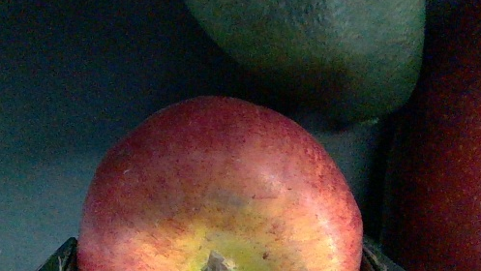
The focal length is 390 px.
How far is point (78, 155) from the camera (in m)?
0.136
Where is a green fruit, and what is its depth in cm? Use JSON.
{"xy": [302, 17], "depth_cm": 8.3}
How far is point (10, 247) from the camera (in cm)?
14.1
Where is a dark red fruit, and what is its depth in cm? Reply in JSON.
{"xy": [456, 143], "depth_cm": 8.7}
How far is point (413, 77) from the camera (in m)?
0.093
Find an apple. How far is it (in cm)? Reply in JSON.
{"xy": [214, 239], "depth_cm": 7.5}
